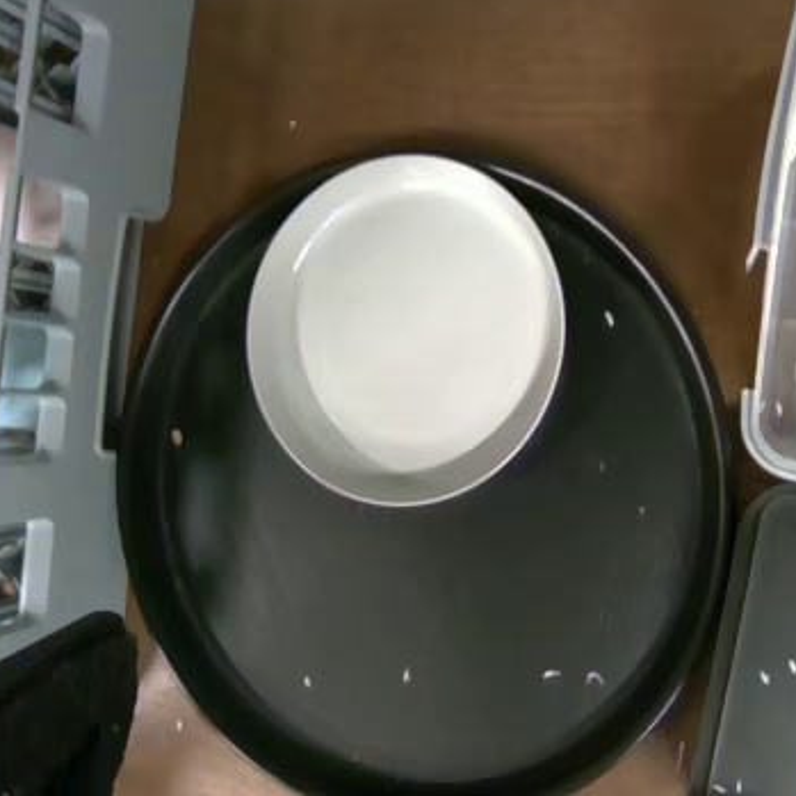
For alignment with the round black tray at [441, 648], the direction of travel is left.
The approach depth from the fingertips to the round black tray is about 235 millimetres.
